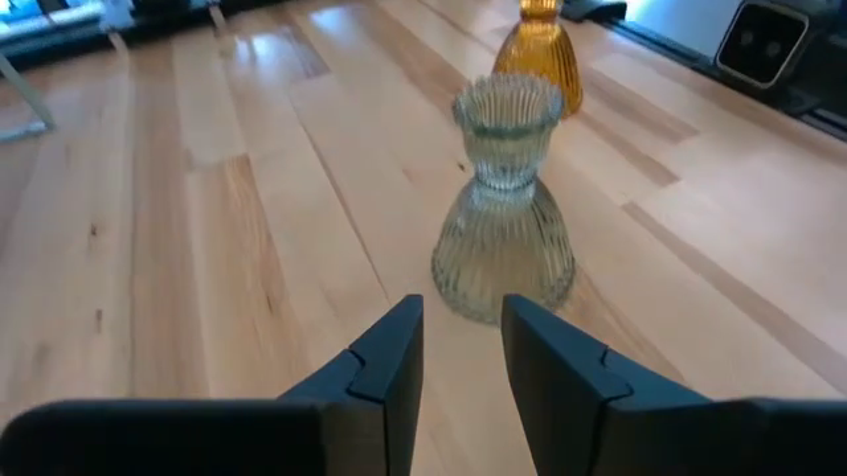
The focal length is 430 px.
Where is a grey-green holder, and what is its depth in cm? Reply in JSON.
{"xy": [503, 218], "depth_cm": 18.0}
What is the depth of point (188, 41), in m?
0.48
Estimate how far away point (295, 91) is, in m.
0.37
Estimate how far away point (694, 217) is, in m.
0.23
